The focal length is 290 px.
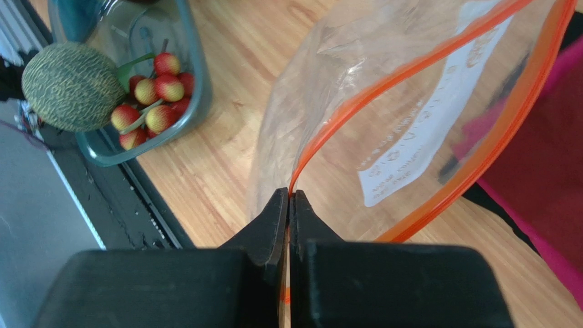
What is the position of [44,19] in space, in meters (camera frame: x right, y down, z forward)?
(-0.514, -0.303, 0.616)

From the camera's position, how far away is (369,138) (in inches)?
14.66

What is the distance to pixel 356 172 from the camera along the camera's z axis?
1.248 feet

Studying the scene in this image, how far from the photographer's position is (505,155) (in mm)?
290

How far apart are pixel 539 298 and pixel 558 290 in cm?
1.9

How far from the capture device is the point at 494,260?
32.6 cm

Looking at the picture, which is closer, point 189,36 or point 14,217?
point 189,36

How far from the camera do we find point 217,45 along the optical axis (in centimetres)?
46.3

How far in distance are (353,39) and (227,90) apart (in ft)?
0.654

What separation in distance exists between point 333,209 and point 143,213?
330 mm

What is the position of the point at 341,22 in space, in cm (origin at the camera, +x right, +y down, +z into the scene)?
(7.2, -18.9, 39.2)

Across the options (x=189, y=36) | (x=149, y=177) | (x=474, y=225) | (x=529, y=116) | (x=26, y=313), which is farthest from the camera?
(x=26, y=313)

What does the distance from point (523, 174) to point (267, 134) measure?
0.300 metres

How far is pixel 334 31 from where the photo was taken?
0.394 meters

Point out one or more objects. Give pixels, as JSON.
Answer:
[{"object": "zipper", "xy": [417, 64]}]

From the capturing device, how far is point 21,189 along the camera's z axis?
623 mm

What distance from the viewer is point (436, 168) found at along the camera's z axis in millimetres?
350

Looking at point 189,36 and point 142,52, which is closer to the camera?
point 189,36
